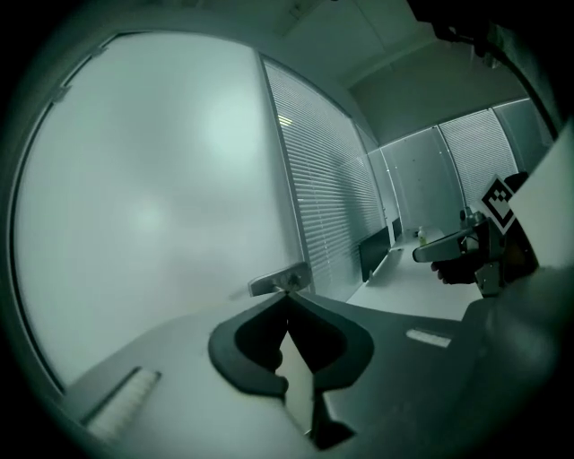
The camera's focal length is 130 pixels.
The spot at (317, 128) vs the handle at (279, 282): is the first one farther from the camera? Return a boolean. True
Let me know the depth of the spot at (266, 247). 38.6cm
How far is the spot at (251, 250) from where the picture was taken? 35.5cm
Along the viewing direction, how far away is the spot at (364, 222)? 87.1cm
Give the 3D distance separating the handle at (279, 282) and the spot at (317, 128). 85.0cm
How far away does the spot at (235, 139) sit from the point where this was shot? 36.7cm
